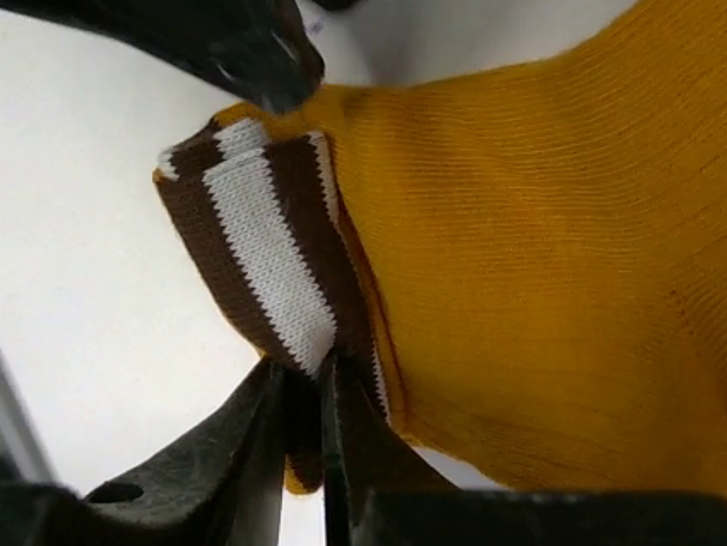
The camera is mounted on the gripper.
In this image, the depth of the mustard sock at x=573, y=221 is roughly 12 centimeters.
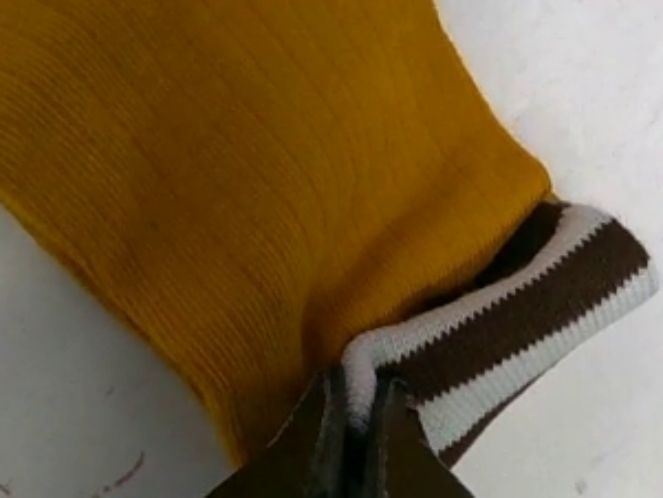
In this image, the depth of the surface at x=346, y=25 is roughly 15 centimeters.
